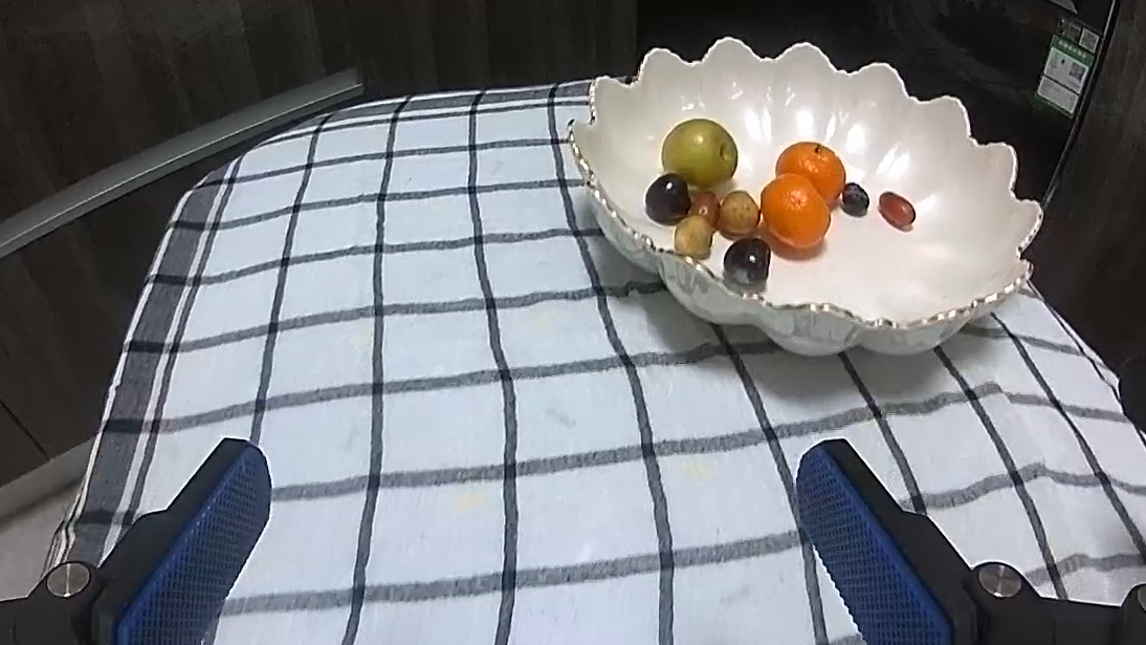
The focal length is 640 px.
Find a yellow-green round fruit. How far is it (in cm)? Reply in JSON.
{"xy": [700, 151], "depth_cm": 38.1}
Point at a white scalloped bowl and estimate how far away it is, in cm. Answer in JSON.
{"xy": [881, 288], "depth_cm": 33.4}
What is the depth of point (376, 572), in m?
0.235
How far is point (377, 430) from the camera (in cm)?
28.8
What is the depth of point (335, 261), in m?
0.378
